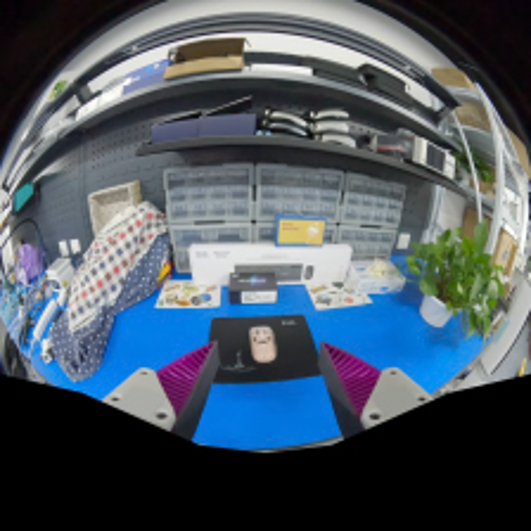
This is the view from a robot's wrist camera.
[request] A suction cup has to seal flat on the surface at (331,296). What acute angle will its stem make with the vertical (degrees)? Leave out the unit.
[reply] 3
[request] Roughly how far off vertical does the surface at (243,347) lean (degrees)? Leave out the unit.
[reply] 90
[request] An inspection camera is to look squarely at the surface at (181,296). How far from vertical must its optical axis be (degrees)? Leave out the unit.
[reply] 1
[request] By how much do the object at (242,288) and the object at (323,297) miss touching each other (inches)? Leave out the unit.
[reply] 4.5
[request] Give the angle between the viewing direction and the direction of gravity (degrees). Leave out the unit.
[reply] 60
